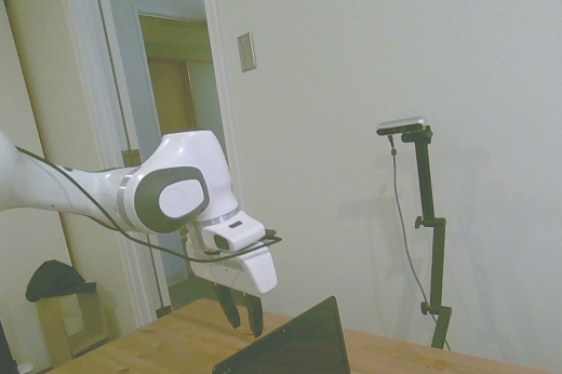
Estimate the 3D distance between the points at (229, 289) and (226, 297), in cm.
1.6
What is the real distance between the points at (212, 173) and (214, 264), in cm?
16.0
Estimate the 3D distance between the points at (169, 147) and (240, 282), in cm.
22.5
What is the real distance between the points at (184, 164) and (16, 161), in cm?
20.2
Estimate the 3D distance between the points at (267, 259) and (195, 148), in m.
0.189
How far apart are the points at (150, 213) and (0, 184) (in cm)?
16.9
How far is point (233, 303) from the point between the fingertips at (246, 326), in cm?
4.9
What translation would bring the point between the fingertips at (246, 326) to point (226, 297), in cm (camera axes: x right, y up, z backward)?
-3.6, 5.1, -0.3
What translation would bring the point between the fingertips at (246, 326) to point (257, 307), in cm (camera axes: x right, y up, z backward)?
2.0, 4.2, 5.6
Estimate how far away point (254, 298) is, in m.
0.679
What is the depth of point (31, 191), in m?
0.533
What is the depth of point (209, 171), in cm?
60.6
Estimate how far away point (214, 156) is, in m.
0.610
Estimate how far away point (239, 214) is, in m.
0.657
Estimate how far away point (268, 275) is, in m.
0.629
